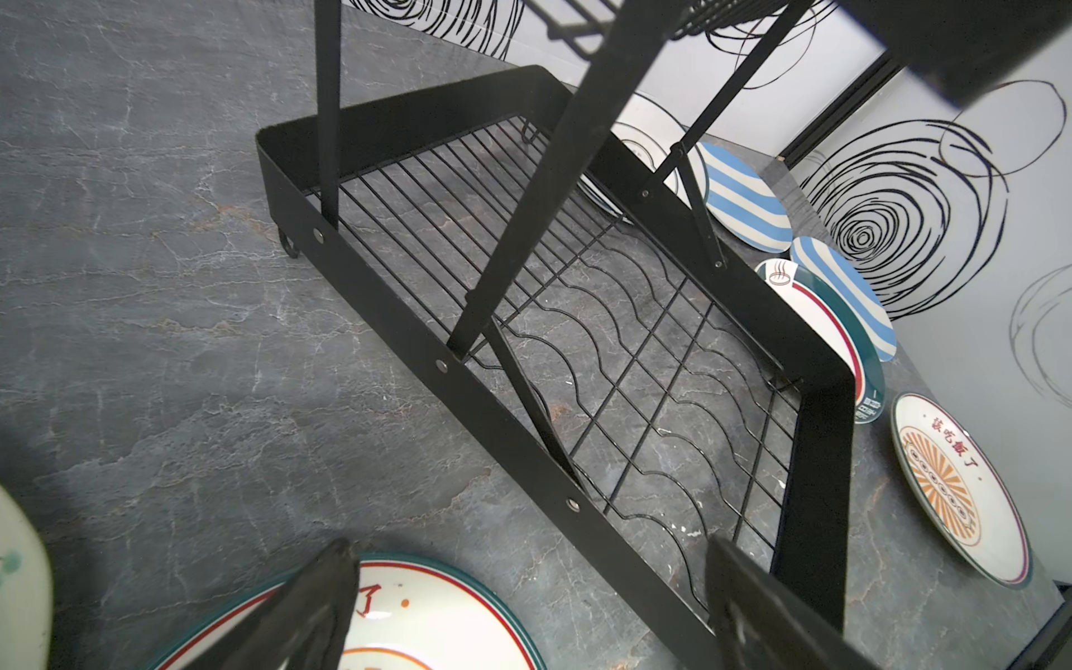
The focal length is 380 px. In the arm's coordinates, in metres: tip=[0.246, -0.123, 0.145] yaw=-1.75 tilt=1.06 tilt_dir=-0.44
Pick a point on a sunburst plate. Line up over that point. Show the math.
Sunburst plate: at (441, 603)
Going straight down, the gripper lands at: (435, 564)
Error right in the image ≈ 0.005 m
Error up in the image ≈ -0.015 m
Image right, in the arm's axes = (cos(yaw), sin(yaw)) = (cos(-1.75), sin(-1.75)) = (-0.178, -0.984)
Image up, in the arm's axes = (-sin(yaw), cos(yaw)) = (0.984, -0.178)
Move = error right × image right + error up × image up = 0.005 × (-0.178, -0.984) + (-0.015) × (0.984, -0.178) = (-0.016, -0.002) m
Target = tip + move = (0.246, -0.123) + (-0.016, -0.002) = (0.230, -0.125) m
Distance to move = √((-0.016)² + (-0.002)²) = 0.016 m
Lined up to begin with (within 0.02 m)? 0.016 < 0.02, so yes
